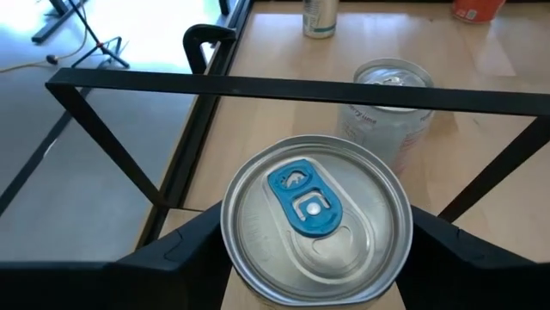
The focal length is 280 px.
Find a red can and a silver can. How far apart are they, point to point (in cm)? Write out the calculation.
Red can: pixel (470, 13), depth ≈ 41.2 cm
Silver can: pixel (323, 18), depth ≈ 40.4 cm
Difference in the image plane ≈ 22.2 cm
Depth difference = 41.2 − 40.4 = 0.8 cm
Total distance = √(difference in the image plane² + depth difference²) = √(22.2² + 0.8²) = 22.2 cm
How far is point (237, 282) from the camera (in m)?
0.193
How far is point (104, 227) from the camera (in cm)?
113.5
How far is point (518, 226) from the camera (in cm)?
24.6
